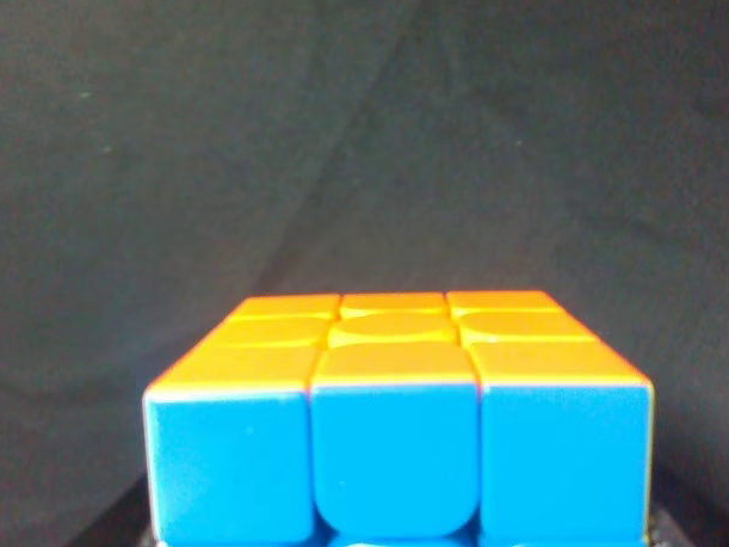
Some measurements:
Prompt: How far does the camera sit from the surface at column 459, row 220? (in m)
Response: Roughly 0.254 metres.

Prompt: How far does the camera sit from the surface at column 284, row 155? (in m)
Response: Roughly 0.260 metres.

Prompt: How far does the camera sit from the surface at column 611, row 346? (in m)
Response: Roughly 0.248 metres.

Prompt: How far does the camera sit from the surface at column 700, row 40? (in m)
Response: Roughly 0.240 metres.

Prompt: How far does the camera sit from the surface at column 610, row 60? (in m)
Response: Roughly 0.244 metres.

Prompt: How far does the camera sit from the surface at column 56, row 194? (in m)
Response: Roughly 0.271 metres.

